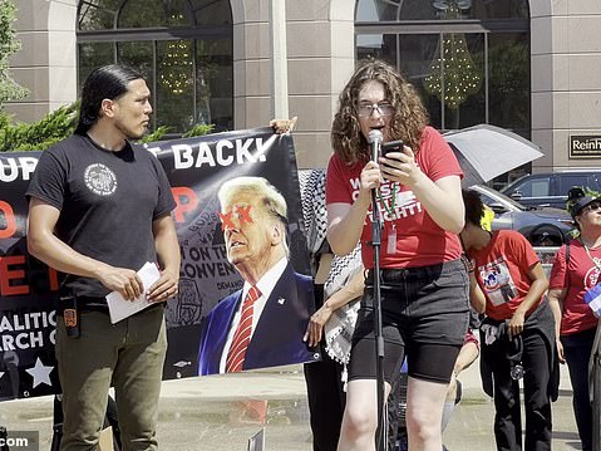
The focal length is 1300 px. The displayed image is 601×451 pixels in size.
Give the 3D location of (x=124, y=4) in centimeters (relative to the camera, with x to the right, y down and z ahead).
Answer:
(-448, -563, 3317)

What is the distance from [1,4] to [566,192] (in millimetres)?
11846

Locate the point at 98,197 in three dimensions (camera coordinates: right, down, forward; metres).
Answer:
(-0.88, -0.12, 5.66)

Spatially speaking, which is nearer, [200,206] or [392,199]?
[392,199]

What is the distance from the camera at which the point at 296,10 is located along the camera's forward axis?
3156 cm

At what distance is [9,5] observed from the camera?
77.5 ft

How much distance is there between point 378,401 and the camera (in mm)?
5073

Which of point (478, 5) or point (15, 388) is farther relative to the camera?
point (478, 5)

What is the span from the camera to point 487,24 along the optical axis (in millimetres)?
32516

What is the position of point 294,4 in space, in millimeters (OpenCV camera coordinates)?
(-152, -5356, 31516)

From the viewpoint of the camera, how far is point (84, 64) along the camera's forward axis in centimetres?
3327

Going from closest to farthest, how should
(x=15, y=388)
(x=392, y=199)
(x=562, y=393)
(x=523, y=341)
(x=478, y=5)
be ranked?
(x=392, y=199) → (x=15, y=388) → (x=523, y=341) → (x=562, y=393) → (x=478, y=5)

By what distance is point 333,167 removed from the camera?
18.0 ft

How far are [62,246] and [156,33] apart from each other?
27923 mm

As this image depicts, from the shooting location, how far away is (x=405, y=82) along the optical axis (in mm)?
5499

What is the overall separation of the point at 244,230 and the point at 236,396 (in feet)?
13.5

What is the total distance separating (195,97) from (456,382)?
26234 mm

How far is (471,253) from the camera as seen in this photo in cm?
801

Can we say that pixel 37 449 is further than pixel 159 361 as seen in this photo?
Yes

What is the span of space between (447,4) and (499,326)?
82.9 ft

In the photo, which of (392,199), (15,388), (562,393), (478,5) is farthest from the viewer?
(478,5)

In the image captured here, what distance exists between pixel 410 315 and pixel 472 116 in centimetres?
2776

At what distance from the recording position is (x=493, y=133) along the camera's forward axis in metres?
7.70
